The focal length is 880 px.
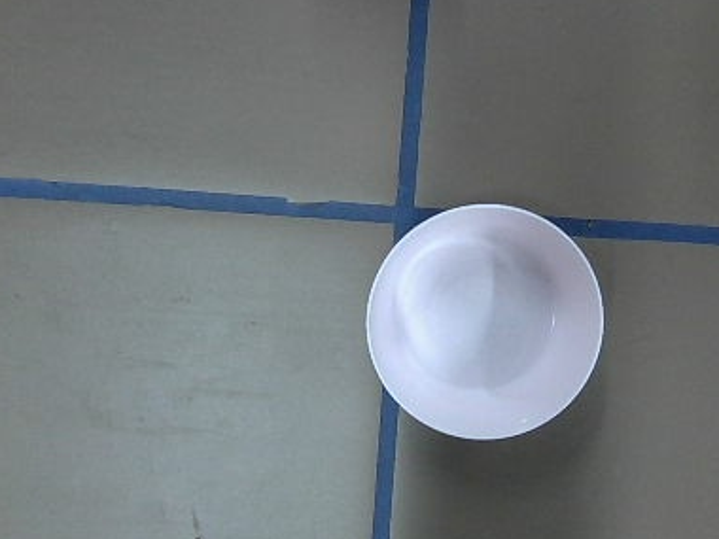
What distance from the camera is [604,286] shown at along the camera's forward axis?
1.556ft

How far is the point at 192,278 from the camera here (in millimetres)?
485

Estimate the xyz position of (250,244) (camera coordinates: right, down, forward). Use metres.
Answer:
(-0.059, -0.013, 0.482)

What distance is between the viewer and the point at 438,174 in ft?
1.558

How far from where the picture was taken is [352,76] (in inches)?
18.63

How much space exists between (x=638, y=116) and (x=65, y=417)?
354 millimetres

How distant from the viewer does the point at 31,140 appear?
48.4 centimetres

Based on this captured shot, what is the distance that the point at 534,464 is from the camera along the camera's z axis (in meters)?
0.483

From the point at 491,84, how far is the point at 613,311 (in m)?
0.140

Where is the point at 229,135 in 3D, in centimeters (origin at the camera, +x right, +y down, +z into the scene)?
(-6.9, -7.2, 47.8)

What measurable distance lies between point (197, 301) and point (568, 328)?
0.201m

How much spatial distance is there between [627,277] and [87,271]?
11.58 inches

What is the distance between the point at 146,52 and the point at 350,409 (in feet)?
0.724

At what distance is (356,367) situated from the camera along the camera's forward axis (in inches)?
19.06

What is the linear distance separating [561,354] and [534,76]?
0.488ft

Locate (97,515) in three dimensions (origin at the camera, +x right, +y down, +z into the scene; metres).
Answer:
(-0.147, 0.139, 0.497)

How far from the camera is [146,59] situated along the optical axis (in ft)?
1.567

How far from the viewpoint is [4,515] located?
19.67 inches
